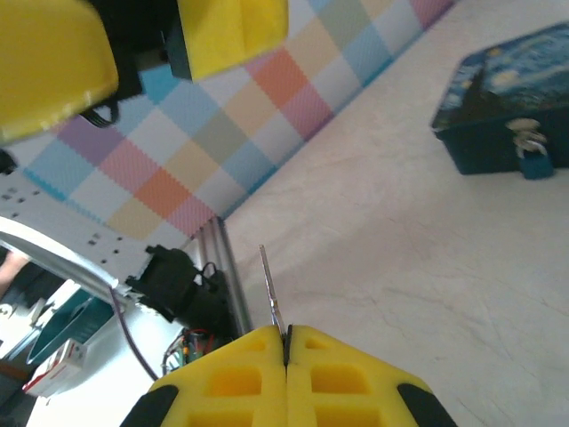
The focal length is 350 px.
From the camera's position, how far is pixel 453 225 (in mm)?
365

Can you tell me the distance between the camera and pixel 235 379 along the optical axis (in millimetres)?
73

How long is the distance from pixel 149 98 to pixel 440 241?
0.574 m

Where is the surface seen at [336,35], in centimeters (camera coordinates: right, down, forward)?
(11.5, -36.8, 71.1)

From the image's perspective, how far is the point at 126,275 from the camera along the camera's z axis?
438 millimetres

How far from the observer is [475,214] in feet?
1.168

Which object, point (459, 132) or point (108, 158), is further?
point (108, 158)

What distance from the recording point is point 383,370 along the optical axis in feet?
0.225

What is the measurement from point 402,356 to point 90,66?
32.5 cm

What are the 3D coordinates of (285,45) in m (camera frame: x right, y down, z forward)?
(0.011, -0.336, 0.693)

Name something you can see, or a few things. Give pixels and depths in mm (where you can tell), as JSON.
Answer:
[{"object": "key", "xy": [268, 285]}, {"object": "tin", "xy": [498, 90], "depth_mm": 337}, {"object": "padlock", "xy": [532, 150], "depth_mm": 319}]

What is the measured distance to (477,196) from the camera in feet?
1.207

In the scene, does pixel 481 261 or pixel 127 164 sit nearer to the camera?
pixel 481 261

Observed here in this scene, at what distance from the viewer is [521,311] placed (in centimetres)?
27.3

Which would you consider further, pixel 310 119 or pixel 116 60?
pixel 310 119

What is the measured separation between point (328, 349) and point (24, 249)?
76.8 centimetres

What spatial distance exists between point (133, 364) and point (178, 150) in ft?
1.364

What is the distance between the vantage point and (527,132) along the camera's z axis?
30.8 cm
